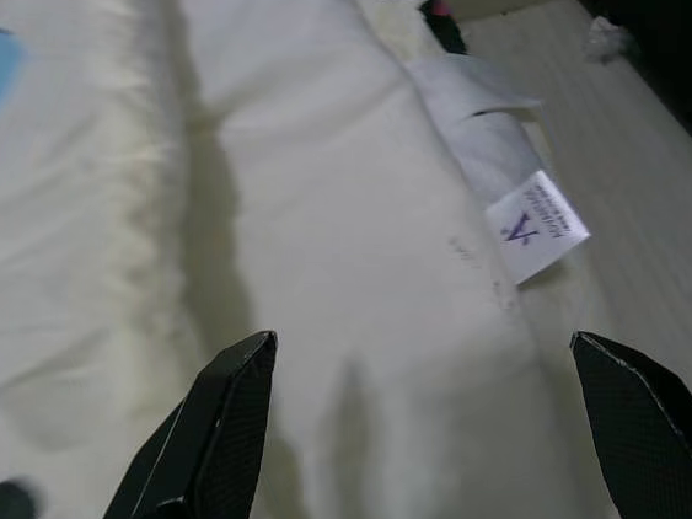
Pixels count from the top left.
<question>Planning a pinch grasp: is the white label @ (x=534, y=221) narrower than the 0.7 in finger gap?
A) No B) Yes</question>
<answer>A)</answer>
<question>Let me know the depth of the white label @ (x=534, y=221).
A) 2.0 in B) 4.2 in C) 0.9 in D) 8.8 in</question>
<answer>D)</answer>
